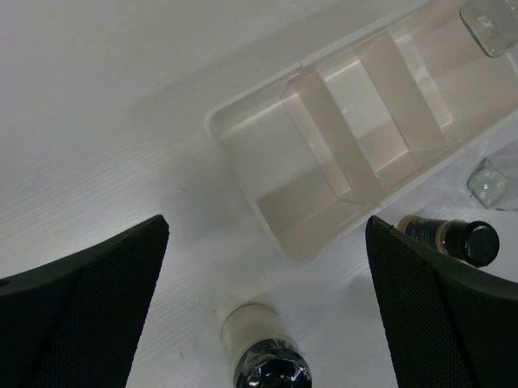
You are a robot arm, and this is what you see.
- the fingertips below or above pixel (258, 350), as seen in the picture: above
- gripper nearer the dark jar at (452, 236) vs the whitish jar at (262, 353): the whitish jar
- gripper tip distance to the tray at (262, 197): 208 millimeters
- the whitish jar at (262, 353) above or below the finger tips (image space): below
